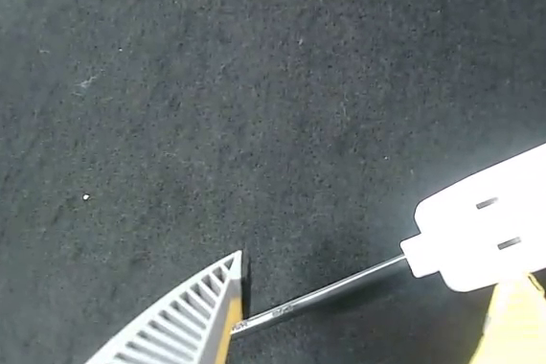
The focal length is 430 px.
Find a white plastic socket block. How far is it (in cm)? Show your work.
Position in the image: (509, 221)
Opposite edges: (484, 170), (528, 272)
Size in pixels = √((528 − 484)² + (272 − 170)²) = 111 px
True size ≈ 2.9 cm
Distance from the camera = focal length × true size / size in pixels = 430 × 2.9 / 111 = 11.2 cm
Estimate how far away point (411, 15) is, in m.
0.155
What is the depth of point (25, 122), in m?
0.191
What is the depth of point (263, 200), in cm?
15.6
